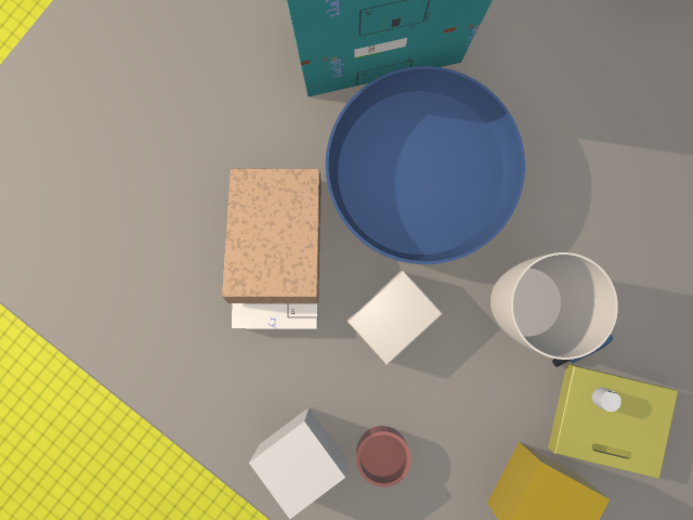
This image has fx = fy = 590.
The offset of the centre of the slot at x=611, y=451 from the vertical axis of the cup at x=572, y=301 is 0.106 m.
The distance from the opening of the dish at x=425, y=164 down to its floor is 0.026 m.
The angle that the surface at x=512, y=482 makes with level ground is 90 degrees.
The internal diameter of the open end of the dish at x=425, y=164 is 0.120 m.
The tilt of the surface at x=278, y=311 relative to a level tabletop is 0 degrees.
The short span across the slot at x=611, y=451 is 0.005 m.
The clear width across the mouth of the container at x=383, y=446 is 0.030 m.
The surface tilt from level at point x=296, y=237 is 14 degrees.
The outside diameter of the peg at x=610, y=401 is 0.013 m.
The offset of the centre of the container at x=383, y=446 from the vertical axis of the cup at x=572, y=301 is 0.135 m.
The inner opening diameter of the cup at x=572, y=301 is 0.055 m.
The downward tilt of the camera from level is 88 degrees.
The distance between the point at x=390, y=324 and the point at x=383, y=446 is 0.083 m.
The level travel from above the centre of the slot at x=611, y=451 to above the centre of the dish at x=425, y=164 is 0.215 m.
